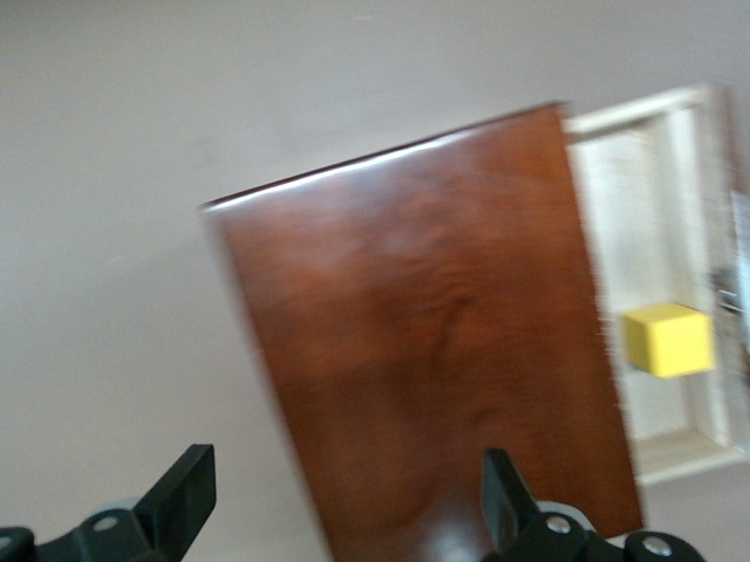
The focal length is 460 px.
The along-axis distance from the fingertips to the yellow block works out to 0.220 metres.
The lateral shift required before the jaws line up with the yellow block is 0.257 metres right.
